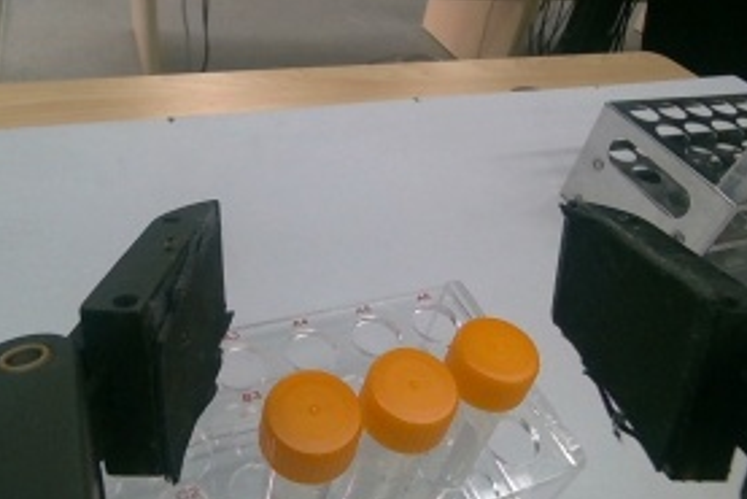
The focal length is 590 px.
**What does the orange cap at pixel [308, 416] measure across?**
1.9cm

**Quick one: depth of the orange cap at pixel [308, 416]?**
11.7cm

